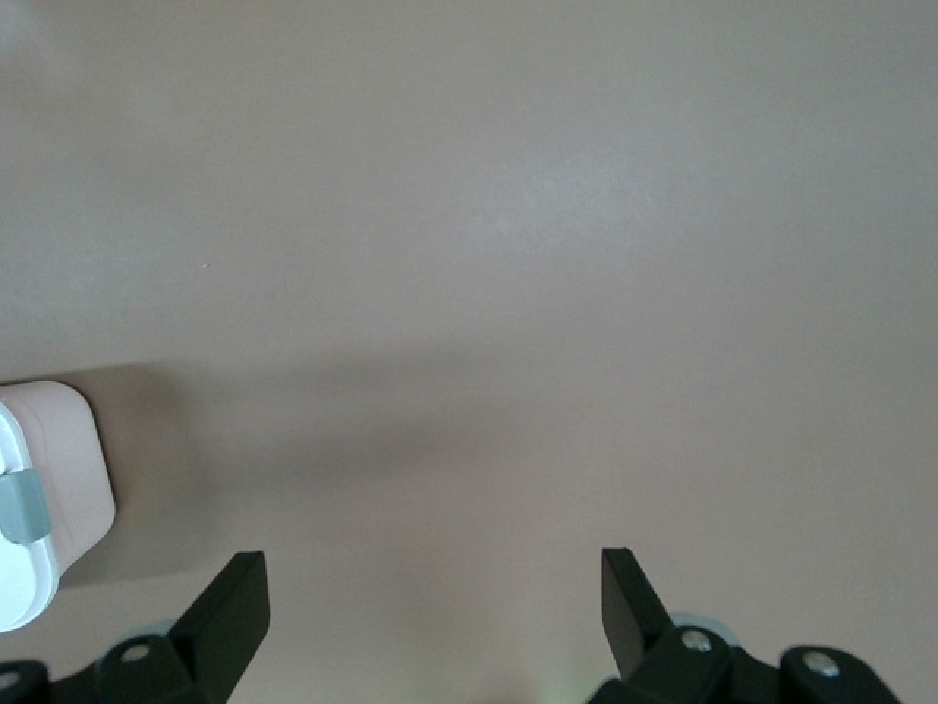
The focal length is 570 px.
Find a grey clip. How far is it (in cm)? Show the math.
Location: (24, 512)
Endpoints: (13, 472), (29, 542)
Size in the image = √((29 − 13)² + (542 − 472)²) = 72 px
Real size ≈ 6.5 cm
Depth = focal length × real size / size in the image = 570 × 6.5 / 72 = 51.5 cm
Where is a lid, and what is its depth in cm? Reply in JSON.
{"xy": [27, 553], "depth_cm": 51.2}
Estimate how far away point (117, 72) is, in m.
0.590
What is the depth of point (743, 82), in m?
0.578
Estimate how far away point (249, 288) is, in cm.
62.5
